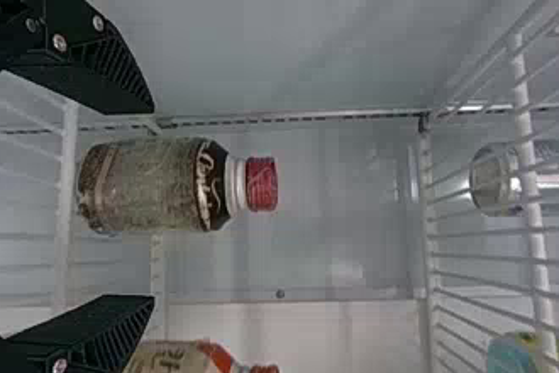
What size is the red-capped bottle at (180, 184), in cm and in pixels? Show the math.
Physical size: about 12.8 cm
Endpoints: (78, 186), (276, 183)
Size in pixels = sqrt((276 - 78)^2 + (186 - 183)^2) = 198 px
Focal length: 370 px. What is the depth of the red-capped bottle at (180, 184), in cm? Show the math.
Distance from the camera = focal length * physical size / size in pixels = 370 * 12.8 / 198 = 23.9 cm
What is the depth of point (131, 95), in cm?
15.8
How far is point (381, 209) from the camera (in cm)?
39.3
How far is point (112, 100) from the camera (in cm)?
16.0
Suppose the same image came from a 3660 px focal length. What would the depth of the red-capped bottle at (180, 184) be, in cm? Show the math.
Distance from the camera = focal length * physical size / size in pixels = 3660 * 12.8 / 198 = 236.6 cm
